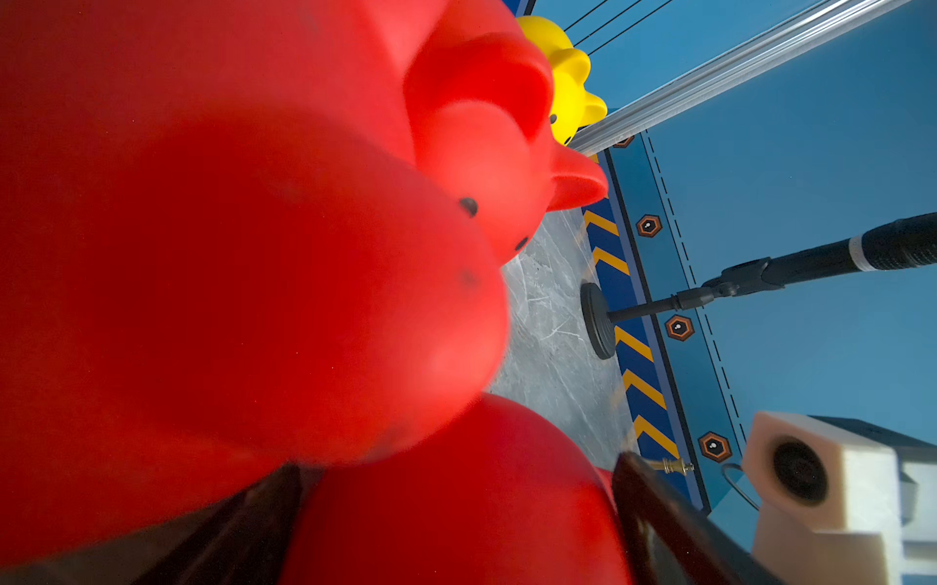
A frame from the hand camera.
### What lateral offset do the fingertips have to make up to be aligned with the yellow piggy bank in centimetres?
10.1cm right.

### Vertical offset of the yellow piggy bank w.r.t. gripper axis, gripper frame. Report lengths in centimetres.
Nudge it 9.0cm up.

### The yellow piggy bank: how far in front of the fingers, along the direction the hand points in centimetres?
Something like 24.1cm.

